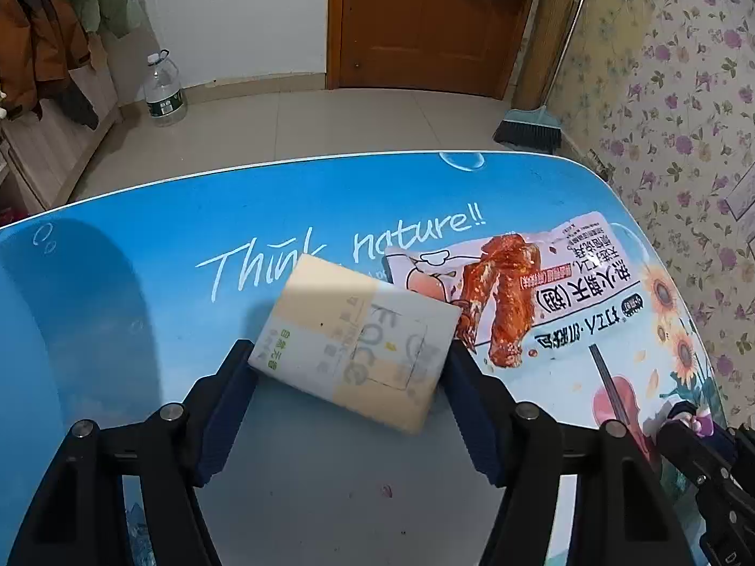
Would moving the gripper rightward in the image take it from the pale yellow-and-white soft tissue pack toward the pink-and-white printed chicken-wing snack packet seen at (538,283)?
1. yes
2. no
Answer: 1
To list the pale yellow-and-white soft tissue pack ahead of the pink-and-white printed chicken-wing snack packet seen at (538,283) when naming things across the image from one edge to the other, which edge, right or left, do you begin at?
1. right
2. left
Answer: 2
